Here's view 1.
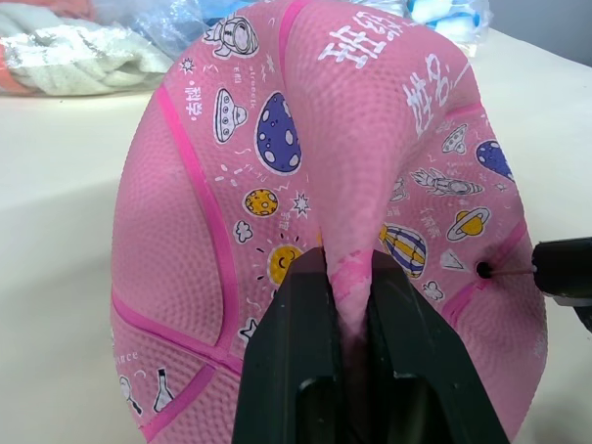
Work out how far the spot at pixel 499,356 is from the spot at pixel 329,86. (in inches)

4.0

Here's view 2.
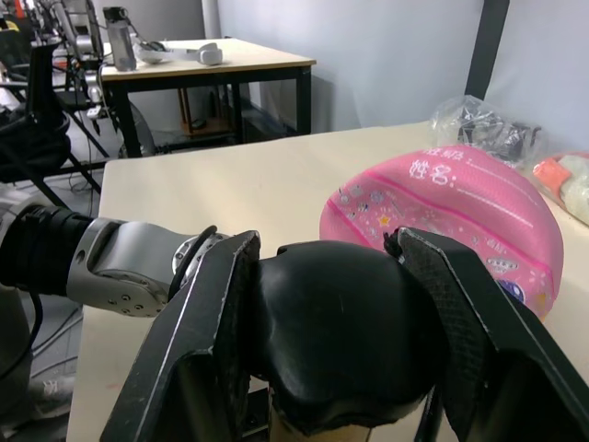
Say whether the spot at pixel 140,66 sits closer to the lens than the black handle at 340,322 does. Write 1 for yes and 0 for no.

0

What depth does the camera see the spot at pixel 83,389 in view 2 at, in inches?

10.4

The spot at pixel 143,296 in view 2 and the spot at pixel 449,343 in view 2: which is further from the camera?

spot at pixel 143,296 in view 2

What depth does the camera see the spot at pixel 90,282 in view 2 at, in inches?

9.1

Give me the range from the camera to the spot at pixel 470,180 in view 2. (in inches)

9.4

